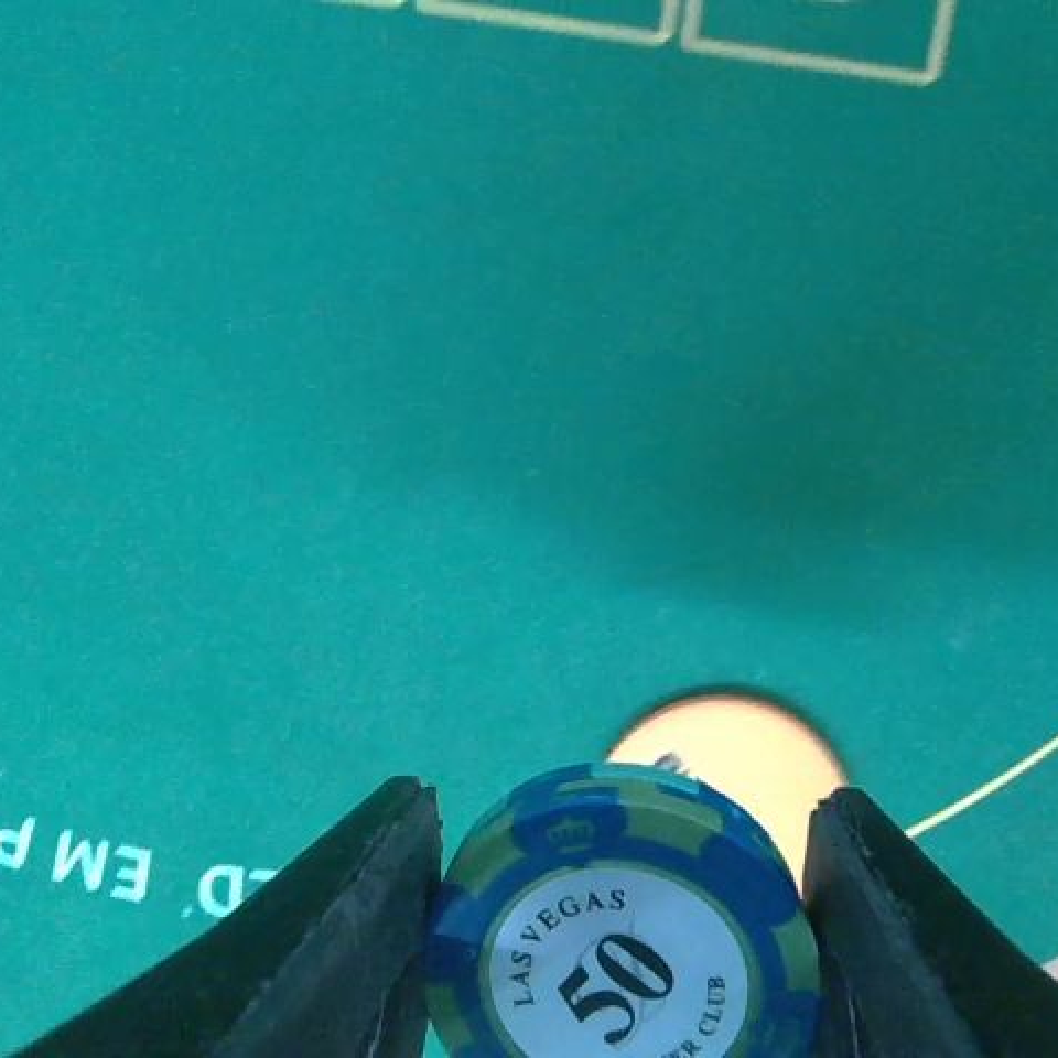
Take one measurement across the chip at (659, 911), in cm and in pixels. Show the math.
True size ≈ 3.7 cm
Endpoints: (430, 911), (803, 911)
Size in the image = 803 - 430 = 373 px
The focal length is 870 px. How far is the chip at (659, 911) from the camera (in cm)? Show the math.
Distance from the camera = focal length × true size / size in the image = 870 × 3.7 / 373 = 8.6 cm
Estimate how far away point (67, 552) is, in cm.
16.0
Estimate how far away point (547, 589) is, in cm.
15.8
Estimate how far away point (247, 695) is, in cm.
16.2
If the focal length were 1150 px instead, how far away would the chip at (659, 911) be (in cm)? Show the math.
Distance from the camera = focal length × true size / size in the image = 1150 × 3.7 / 373 = 11.4 cm
